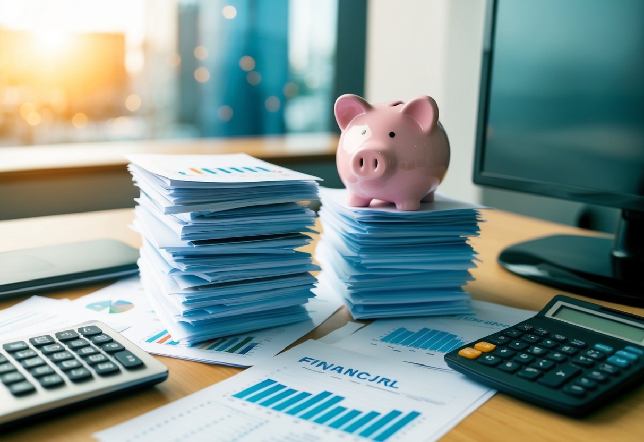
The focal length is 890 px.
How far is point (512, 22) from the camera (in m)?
1.125
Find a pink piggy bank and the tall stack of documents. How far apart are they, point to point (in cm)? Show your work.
Pink piggy bank: pixel (391, 150), depth ≈ 88.8 cm
Tall stack of documents: pixel (223, 241), depth ≈ 84.2 cm
Gap across the image ≈ 18.6 cm
Depth gap = 88.8 − 84.2 = 4.6 cm
Straight-line distance = √(gap across the image² + depth gap²) = √(18.6² + 4.6²) = 19.2 cm
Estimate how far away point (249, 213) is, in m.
0.846
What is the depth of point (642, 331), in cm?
81.1
